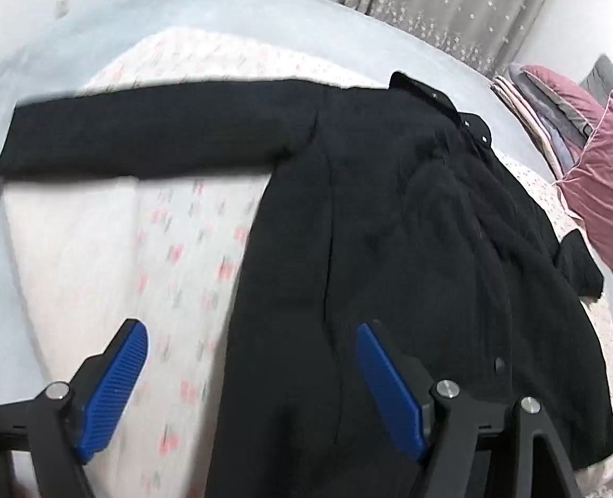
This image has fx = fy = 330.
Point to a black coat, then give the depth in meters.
(396, 251), 0.303m
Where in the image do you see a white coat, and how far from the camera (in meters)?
This photo doesn't show any white coat.
